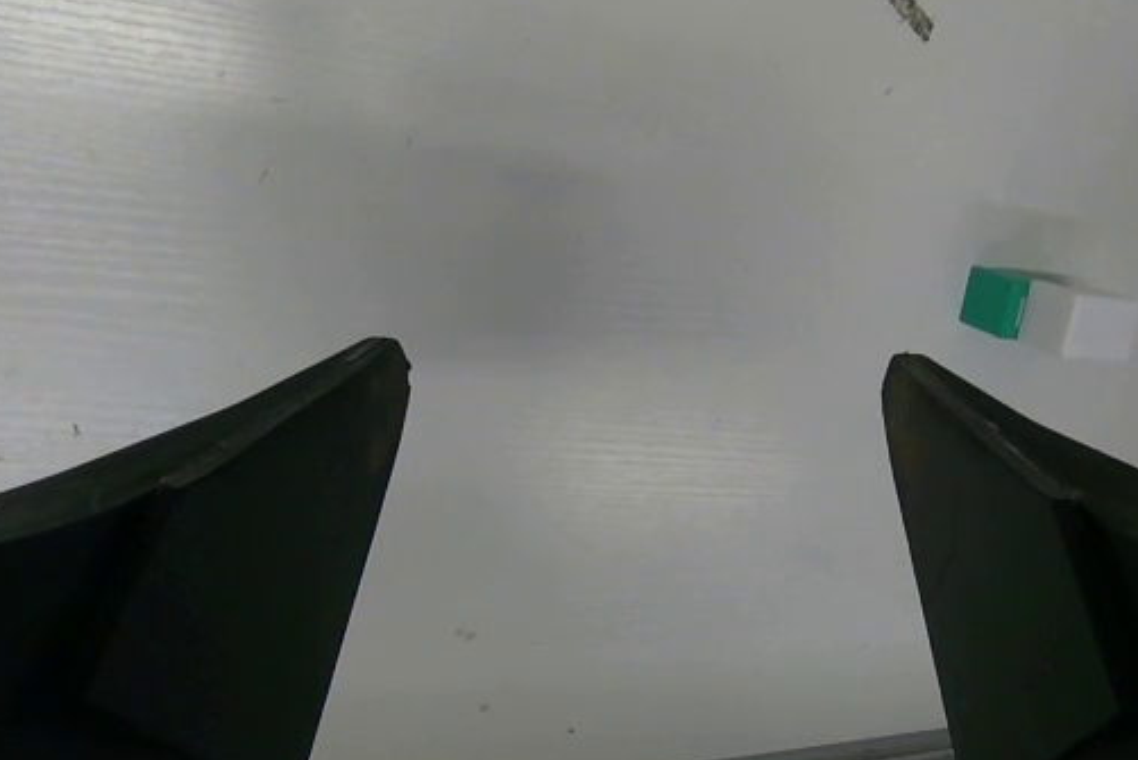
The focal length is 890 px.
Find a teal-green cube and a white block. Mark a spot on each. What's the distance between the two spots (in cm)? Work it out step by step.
Teal-green cube: at (996, 298), depth ≈ 43.4 cm
White block: at (1071, 321), depth ≈ 40.3 cm
Difference in the image plane ≈ 2.5 cm
Depth difference = 43.4 - 40.3 = 3.1 cm
Distance = sqrt(difference in the image plane^2 + depth difference^2) = sqrt(2.5^2 + 3.1^2) = 4.0 cm
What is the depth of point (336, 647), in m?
0.125
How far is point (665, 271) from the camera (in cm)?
38.1
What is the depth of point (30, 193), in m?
0.285
